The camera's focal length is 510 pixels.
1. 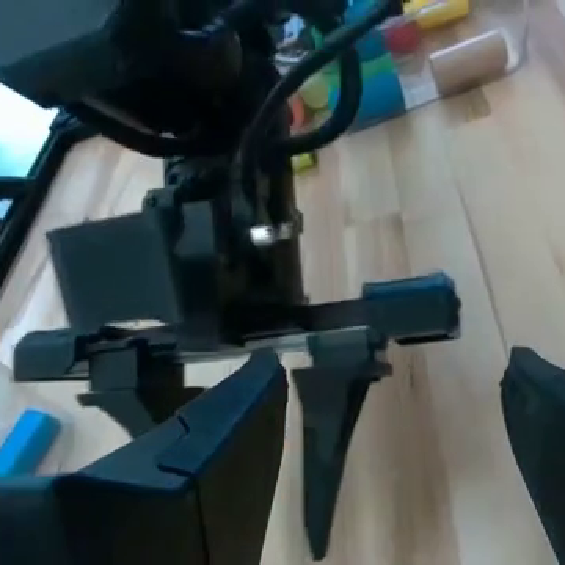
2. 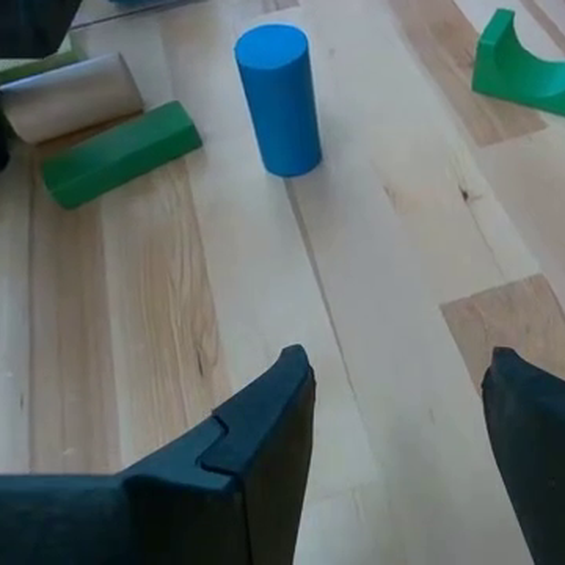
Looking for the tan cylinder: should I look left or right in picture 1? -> right
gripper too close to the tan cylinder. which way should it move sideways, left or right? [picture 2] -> right
